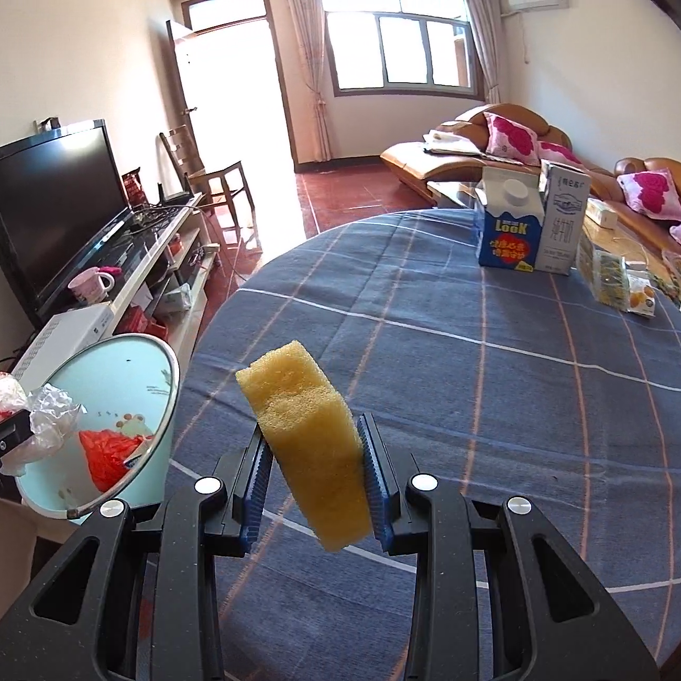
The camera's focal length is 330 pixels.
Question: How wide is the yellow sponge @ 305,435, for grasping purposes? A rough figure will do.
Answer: 3 cm or so.

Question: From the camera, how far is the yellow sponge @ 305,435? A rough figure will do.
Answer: Looks like 10 cm.

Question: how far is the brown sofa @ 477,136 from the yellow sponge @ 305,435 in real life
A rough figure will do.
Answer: It's about 275 cm.

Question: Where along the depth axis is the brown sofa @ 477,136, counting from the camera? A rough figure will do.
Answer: That's 189 cm.

